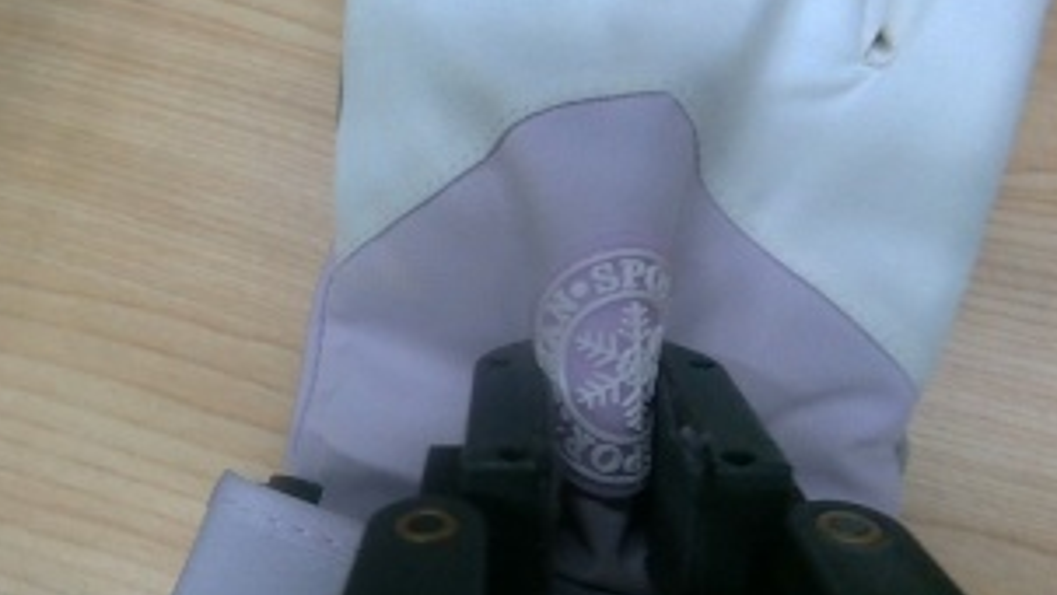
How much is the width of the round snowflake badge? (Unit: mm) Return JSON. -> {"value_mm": 14}
